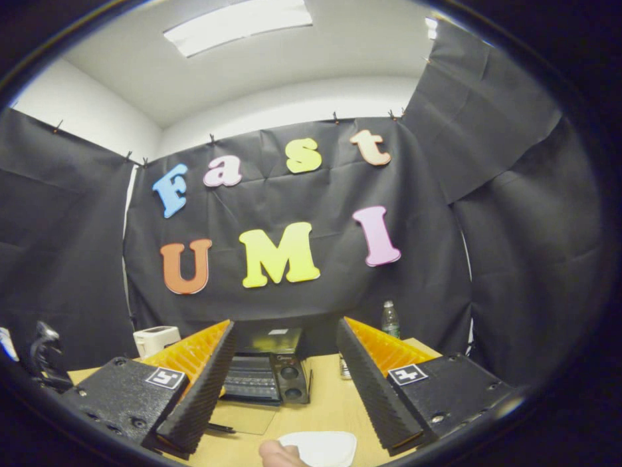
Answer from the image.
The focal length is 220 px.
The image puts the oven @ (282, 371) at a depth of 34.9 cm.
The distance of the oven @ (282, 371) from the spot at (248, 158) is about 124.5 cm.
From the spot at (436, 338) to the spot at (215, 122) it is 285.0 cm.
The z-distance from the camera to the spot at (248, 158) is 120.3 cm.
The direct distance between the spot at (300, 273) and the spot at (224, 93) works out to 261.2 cm.
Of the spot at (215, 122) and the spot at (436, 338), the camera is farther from the spot at (215, 122).
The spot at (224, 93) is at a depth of 195.2 cm.
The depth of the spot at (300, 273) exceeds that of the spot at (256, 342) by 50.1 cm.
